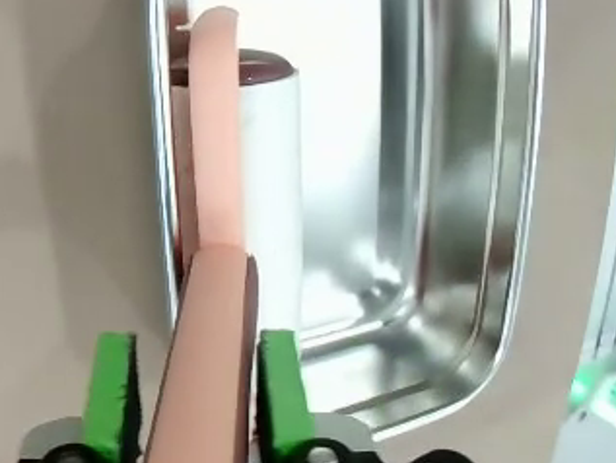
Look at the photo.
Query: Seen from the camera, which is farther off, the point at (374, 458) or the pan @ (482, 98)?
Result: the pan @ (482, 98)
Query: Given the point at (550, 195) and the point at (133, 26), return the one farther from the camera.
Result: the point at (550, 195)
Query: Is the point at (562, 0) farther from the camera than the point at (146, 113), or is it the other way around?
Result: the point at (562, 0)
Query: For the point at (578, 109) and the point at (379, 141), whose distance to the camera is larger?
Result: the point at (578, 109)
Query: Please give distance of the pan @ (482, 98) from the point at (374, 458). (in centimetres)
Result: 16.1 cm
